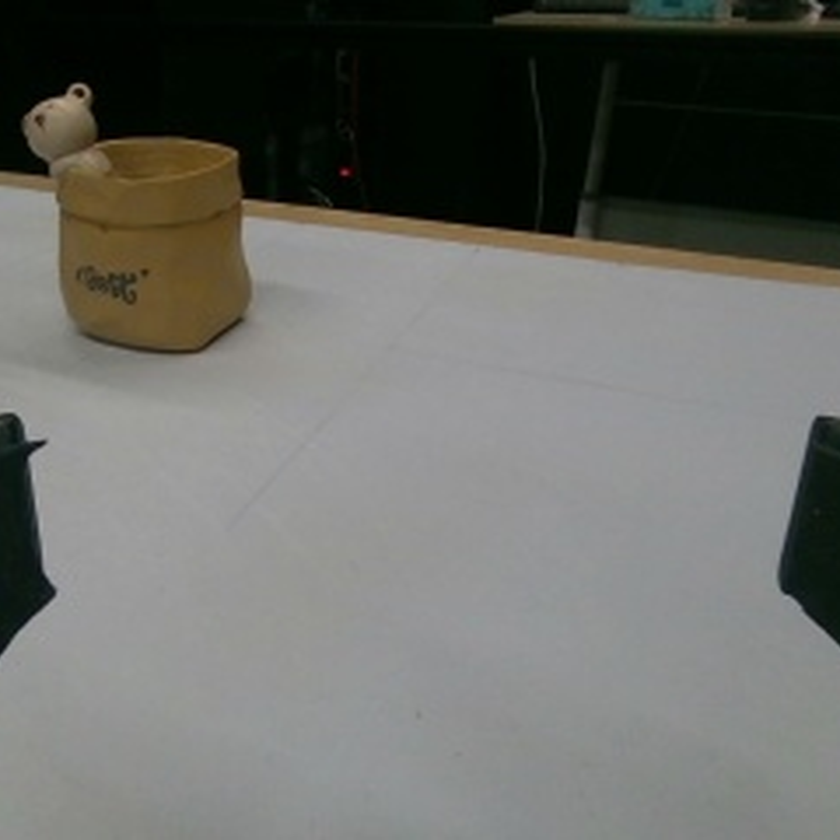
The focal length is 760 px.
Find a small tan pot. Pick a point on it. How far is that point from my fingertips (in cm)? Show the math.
Where the fingertips would meet: pixel (404, 463), depth ≈ 11.2 cm
Small tan pot: pixel (159, 288), depth ≈ 31.6 cm
Forward = object depth - fingertip depth = 31.6 - 11.2 = 20.4 cm
Right of the fingertips ≈ -8.6 cm
Down from the fingertips ≈ -6.1 cm
Straight-line distance = √(forward² + right² + down²) = √(20.4² + (-8.6)² + (-6.1)²) = 23.0 cm
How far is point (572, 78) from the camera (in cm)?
157.0
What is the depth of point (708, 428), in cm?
27.6
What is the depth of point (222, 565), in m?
0.219
